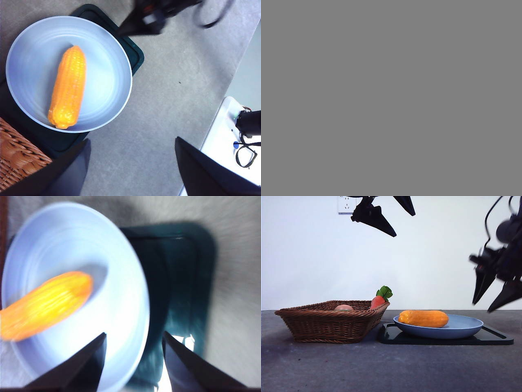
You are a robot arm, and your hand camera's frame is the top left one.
Q1. Which way and how far, horizontally and vertically, to line the fingers up with the brown wicker basket at column 16, row 155? A rough figure will do. Say it as you would aloud.
A1. sixteen centimetres left and nine centimetres down

Q2. Which side would I find the yellow-orange corn at column 68, row 92 on relative to my fingers, left or right?
A2. left

Q3. fingers -> the light-blue plate at column 106, row 61: lateral, vertical, depth? A rough figure will do. Say it as you would aloud.
A3. five centimetres left, one centimetre up and twenty-seven centimetres forward

Q4. Follow the gripper's pointing line: does it get within 3.1 centimetres of the flat black tray at column 134, row 53?
A4. yes

Q5. Ignoring left-right and up-down, how far ahead of the fingers along the gripper's pointing direction is the flat black tray at column 134, row 53? A rough figure will do. Say it as you would aloud.
A5. thirty-one centimetres

Q6. How far forward of the tool tip is the brown wicker basket at column 16, row 155, along the tool axis? A rough figure will do. Say it as you would aloud.
A6. eleven centimetres

